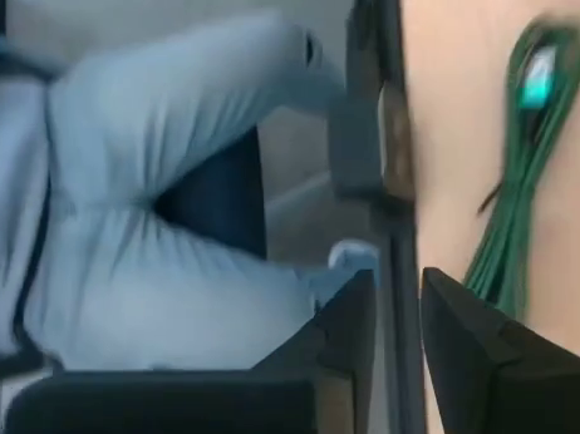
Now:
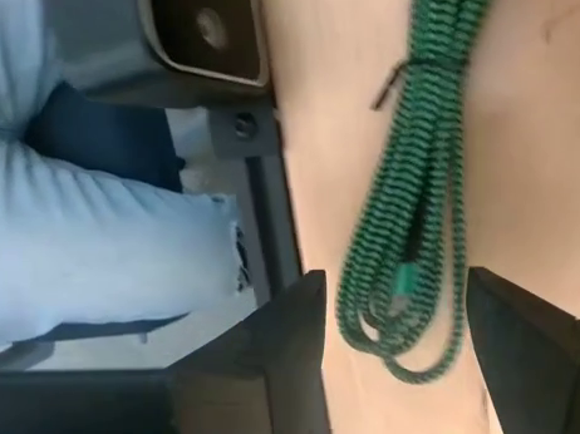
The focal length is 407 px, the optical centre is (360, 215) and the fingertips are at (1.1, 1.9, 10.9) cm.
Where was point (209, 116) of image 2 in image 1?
[372, 210]
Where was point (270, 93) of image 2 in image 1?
[412, 199]
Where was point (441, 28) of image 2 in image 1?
[524, 164]
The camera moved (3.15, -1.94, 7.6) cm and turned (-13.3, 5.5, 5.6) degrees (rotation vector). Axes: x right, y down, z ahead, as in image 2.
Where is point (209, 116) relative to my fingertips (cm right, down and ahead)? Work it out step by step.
In image 1: (372, 210)
Lens distortion: small
With the camera's turn undone = (372, 210) rotated by (13.3, -5.5, -5.6) degrees = (327, 114)
Parallax in x = 327 − 209 = 118 px
Pixels from centre = 327 − 360 = -33 px
Depth = (focal length × move right − pixels from centre × move ahead) ÷ parallax = (407 × 3.15 − (-33) × 7.6) ÷ 118 = (1282.05 − (-250.8)) ÷ 118 = 1532.85 ÷ 118 = 13.0 cm
Right of the camera = (x − centre x) × depth ÷ focal length = (209 − 360) × 13.0 ÷ 407 = -4.8 cm
Down from the camera = (y − centre y) × depth ÷ focal length = (116 − 215) × 13.0 ÷ 407 = -3.2 cm
From the fingertips = (right, down, depth) − fingertips = (-4.8, -3.2, 13.0) − (1.1, 1.9, 10.9) = (-5.9, -5.1, 2.1) cm
Between the fingers? no
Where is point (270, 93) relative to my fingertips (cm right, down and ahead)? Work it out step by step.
In image 1: (412, 199)
Lens distortion: small
With the camera's turn undone = (412, 199) rotated by (13.3, -5.5, -5.6) degrees = (367, 99)
Parallax in x = 367 − 270 = 97 px
Pixels from centre = 367 − 360 = 7 px
Depth = (focal length × move right − pixels from centre × move ahead) ÷ parallax = (407 × 3.15 − 7 × 7.6) ÷ 97 = (1282.05 − 53.2) ÷ 97 = 1228.85 ÷ 97 = 12.7 cm
Right of the camera = (x − centre x) × depth ÷ focal length = (270 − 360) × 12.7 ÷ 407 = -2.8 cm
Down from the camera = (y − centre y) × depth ÷ focal length = (93 − 215) × 12.7 ÷ 407 = -3.8 cm
From the fingertips = (right, down, depth) − fingertips = (-2.8, -3.8, 12.7) − (1.1, 1.9, 10.9) = (-3.9, -5.7, 1.8) cm
Between the fingers? no
